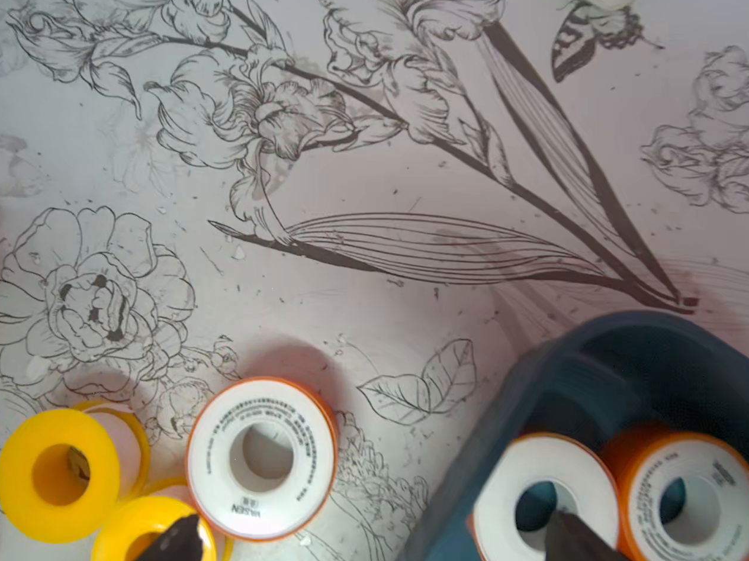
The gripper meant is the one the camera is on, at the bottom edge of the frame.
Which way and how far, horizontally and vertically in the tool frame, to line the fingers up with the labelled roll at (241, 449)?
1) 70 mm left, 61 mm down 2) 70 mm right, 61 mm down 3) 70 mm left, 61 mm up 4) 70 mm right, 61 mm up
1)
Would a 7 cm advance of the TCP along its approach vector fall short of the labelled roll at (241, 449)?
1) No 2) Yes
2)
